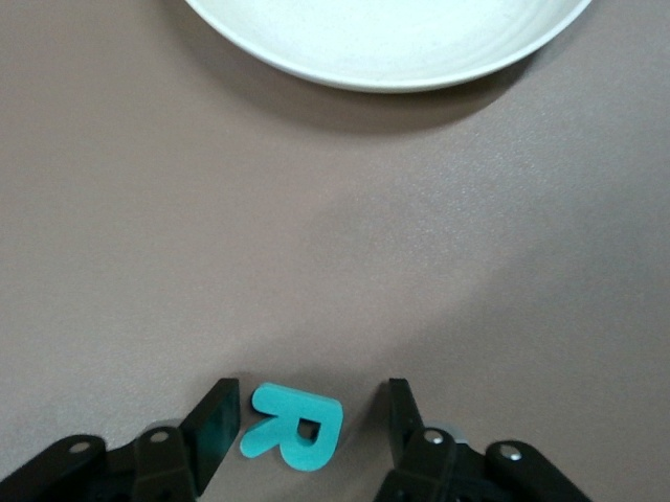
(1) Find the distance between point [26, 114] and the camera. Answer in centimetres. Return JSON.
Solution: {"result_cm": 17.3}
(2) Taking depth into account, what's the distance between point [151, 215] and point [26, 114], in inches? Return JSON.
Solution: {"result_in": 2.8}
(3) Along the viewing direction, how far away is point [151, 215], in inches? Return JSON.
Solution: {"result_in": 6.6}
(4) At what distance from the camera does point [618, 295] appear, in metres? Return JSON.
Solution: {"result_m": 0.164}
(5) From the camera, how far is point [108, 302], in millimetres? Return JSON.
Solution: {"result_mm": 161}
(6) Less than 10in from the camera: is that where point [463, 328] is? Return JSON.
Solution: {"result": true}
